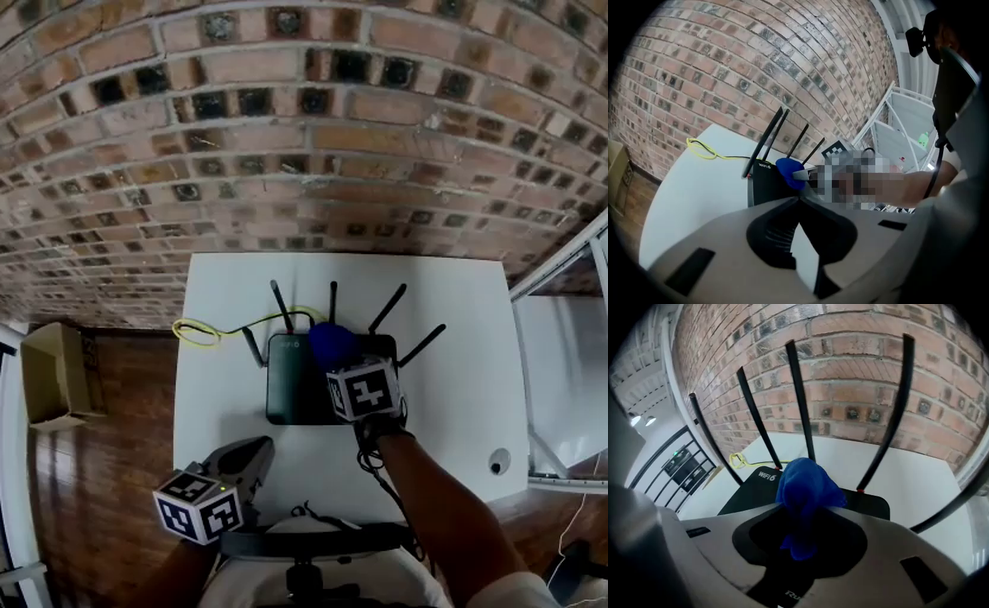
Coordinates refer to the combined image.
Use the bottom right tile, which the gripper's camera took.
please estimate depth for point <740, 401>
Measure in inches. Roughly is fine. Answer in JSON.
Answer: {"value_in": 16}
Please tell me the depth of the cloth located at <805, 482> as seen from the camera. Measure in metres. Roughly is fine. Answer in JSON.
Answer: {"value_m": 0.09}
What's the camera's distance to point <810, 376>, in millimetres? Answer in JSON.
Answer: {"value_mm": 224}
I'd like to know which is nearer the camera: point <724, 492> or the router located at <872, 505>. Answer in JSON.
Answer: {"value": "router located at <872, 505>"}
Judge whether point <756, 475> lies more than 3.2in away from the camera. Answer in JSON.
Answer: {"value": true}
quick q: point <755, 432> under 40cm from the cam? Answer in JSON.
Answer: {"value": false}
